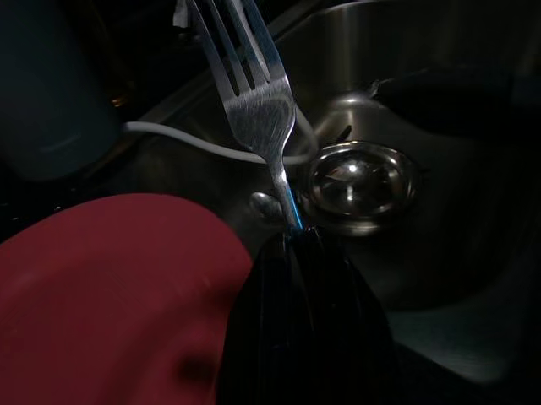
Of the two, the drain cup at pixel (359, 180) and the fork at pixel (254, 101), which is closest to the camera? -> The closer one is the fork.
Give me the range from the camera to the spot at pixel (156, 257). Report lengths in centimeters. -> Roughly 20.8 centimeters from the viewpoint.
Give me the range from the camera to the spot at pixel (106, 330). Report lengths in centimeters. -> Somewhere near 18.6 centimeters.
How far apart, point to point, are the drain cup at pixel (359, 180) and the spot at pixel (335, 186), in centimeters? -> About 3.8 centimeters, straight-line.
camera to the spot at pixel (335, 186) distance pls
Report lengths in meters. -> It's 0.484 meters away.
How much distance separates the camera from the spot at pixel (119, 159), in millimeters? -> Maybe 351 millimeters.
